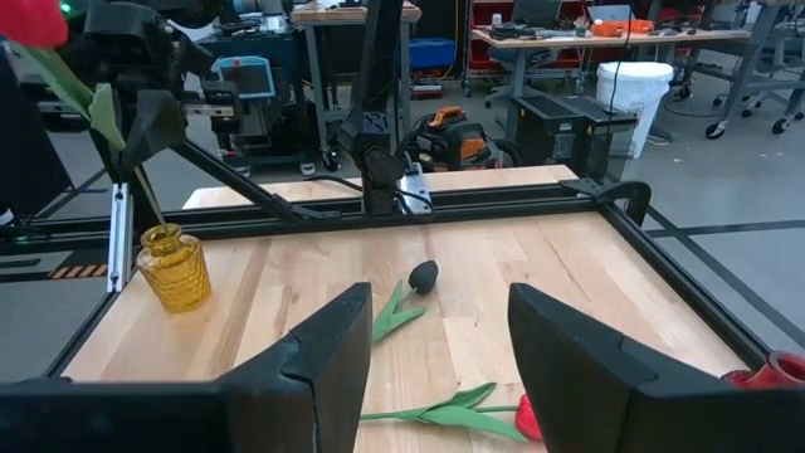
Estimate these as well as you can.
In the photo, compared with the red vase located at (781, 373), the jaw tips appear higher.
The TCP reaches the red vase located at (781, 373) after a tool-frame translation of 23.8 cm to the right, 12.7 cm down and 12.1 cm forward.
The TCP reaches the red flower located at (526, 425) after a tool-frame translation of 9.5 cm to the right, 23.0 cm down and 17.5 cm forward.
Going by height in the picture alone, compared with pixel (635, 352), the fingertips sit higher.
